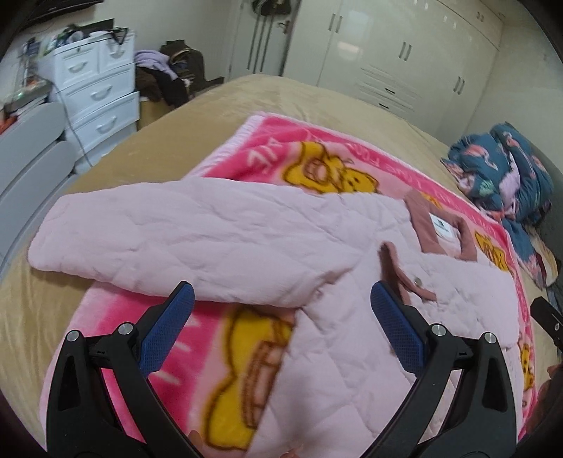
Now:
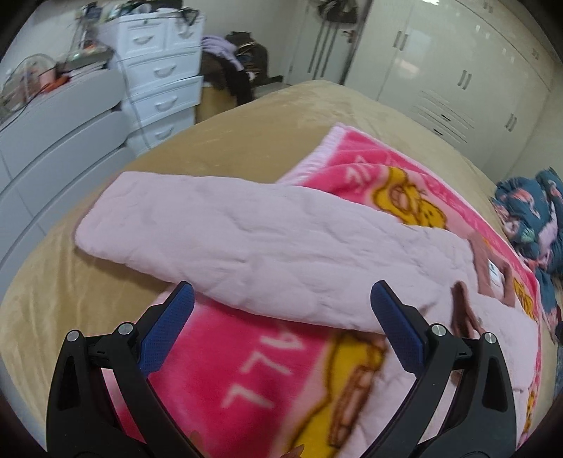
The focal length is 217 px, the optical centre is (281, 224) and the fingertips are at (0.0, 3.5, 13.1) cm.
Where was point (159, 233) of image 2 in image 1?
[79, 240]
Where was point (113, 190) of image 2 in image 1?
[52, 213]
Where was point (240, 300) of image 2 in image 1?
[133, 283]
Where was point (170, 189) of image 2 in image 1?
[90, 203]
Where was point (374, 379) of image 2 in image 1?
[283, 356]
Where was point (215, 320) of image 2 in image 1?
[123, 305]
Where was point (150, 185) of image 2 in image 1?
[78, 203]
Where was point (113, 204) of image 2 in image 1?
[52, 225]
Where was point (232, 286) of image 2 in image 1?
[127, 272]
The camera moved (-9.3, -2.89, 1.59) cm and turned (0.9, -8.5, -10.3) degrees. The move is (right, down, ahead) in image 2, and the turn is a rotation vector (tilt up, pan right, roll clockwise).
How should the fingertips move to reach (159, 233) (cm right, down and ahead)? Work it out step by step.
Same point in image 1: (79, 240)
Lens distortion: too large to triangulate
Depth by eye ≈ 19.9 cm
Right of the camera ≈ -12.6 cm
Down from the camera ≈ 1.0 cm
From the fingertips = (right, down, depth) - fingertips = (-12.6, 1.0, 19.9) - (0.0, 3.5, 13.1) = (-12.6, -2.5, 6.8) cm
Would closing now pinch that exact spot? no
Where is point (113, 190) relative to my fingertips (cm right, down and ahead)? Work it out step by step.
Same point in image 1: (52, 213)
Lens distortion: too large to triangulate
Depth by eye ≈ 23.4 cm
Right of the camera ≈ -23.4 cm
Down from the camera ≈ -4.8 cm
From the fingertips = (right, down, depth) - fingertips = (-23.4, -4.8, 23.4) - (0.0, 3.5, 13.1) = (-23.4, -8.3, 10.3) cm
Would closing now pinch that exact spot? no
